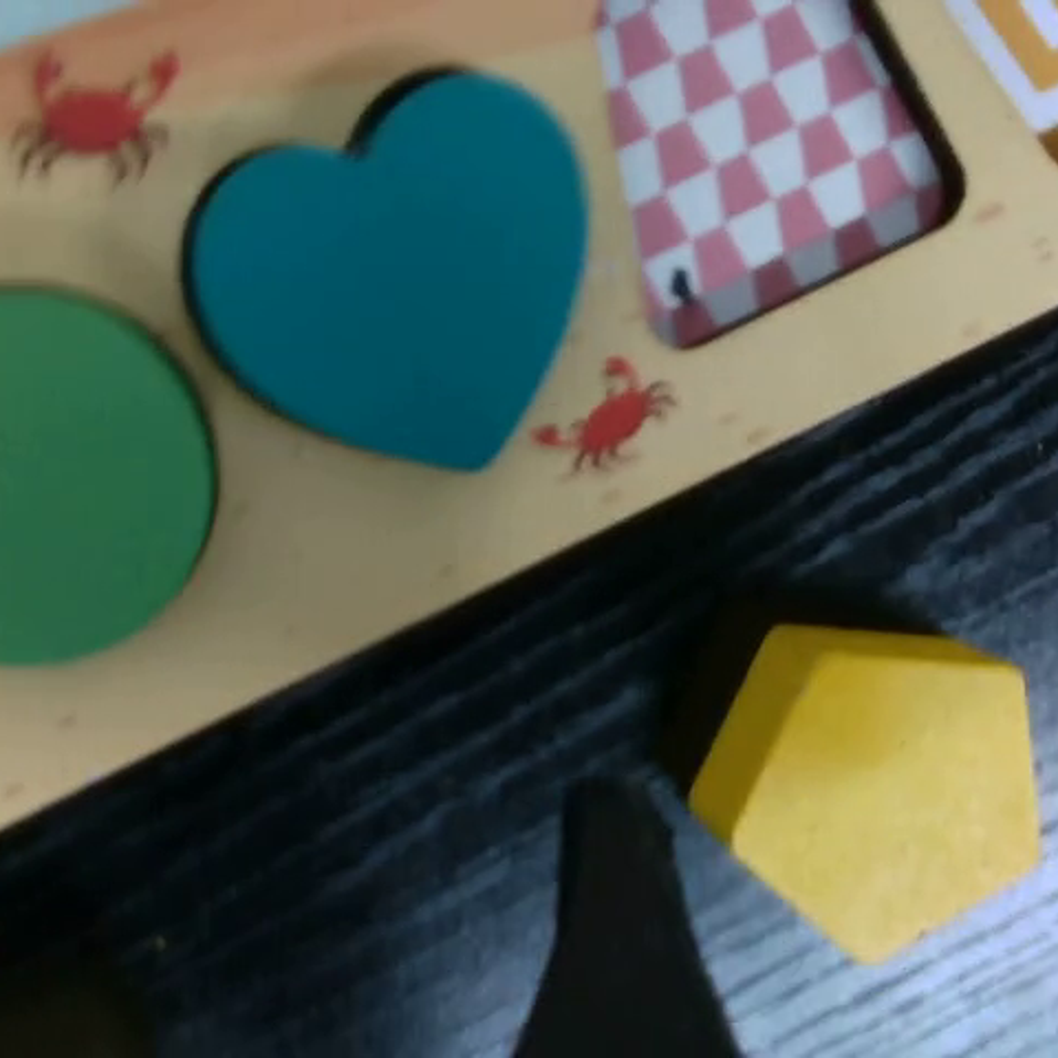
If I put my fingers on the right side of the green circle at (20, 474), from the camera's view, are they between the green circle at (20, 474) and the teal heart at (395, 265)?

yes

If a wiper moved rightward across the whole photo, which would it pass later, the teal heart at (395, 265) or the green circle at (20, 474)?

the teal heart

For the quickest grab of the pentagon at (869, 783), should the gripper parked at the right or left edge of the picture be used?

right

